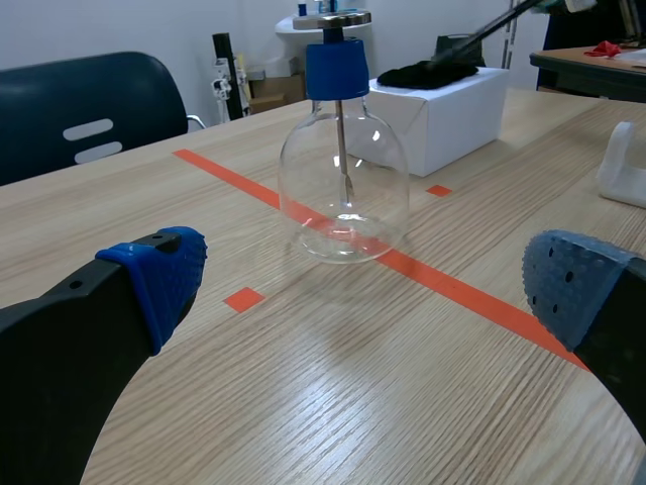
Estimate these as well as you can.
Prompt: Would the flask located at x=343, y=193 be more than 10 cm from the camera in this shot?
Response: Yes.

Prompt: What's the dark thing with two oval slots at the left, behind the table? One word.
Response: Chair

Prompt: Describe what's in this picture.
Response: A clear round vessel with a blue cap and a metal rod inside stands on a wood-grain table marked with orange tape, between two blue-tipped gripper fingers, with a white box and a dark chair behind it.

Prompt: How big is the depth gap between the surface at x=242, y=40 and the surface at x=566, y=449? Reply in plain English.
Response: The front-to-back separation from the surface at x=566, y=449 back to the surface at x=242, y=40 is 224.3 cm.

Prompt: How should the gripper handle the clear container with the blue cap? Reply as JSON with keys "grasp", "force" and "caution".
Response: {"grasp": "close both fingers evenly around the sides of the body, keeping it upright", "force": "gentle", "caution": "it looks like glass, so don't squeeze hard or knock it, and mind the metal rod inside"}

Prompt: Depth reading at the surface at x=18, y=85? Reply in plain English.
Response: Seen from the camera, the surface at x=18, y=85 lies at a depth of 72.8 cm.

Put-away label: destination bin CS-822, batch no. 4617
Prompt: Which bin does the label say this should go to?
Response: Bin CS-822

